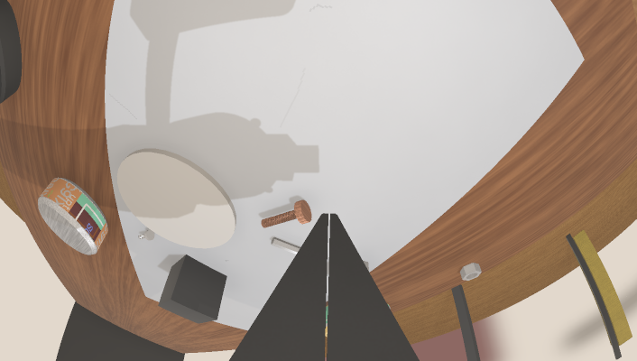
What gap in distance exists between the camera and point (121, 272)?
0.283 metres

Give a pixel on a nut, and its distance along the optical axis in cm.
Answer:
(469, 270), 21.2 cm

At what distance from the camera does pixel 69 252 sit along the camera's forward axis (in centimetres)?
28.0

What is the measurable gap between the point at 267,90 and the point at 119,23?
91mm

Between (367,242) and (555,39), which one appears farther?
(367,242)

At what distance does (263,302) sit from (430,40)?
0.308 meters

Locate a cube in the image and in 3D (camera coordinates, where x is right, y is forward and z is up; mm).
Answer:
[193,291], at (-117, 200, -102)

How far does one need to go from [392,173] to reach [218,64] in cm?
10.9

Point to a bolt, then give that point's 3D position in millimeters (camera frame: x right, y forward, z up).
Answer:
(299, 213), at (-11, 148, -19)

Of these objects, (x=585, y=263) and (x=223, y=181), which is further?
(x=585, y=263)

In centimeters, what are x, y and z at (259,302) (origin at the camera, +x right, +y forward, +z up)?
(-7.4, 28.3, -15.0)

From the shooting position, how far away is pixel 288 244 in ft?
0.613

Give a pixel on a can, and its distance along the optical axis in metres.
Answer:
(73,216), 0.148 metres

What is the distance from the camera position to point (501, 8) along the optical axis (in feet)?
0.243

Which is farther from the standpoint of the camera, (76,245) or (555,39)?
(76,245)

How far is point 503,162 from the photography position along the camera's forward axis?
133mm

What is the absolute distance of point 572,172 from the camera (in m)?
0.133

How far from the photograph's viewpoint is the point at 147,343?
85.1cm

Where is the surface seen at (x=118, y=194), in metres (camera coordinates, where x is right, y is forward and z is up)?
(-0.166, 0.165, -0.011)

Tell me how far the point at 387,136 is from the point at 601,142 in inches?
7.58

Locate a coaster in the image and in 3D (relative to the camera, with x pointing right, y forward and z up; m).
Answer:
[176, 199], at (-0.099, 0.158, -0.013)

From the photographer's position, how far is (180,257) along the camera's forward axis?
222 millimetres
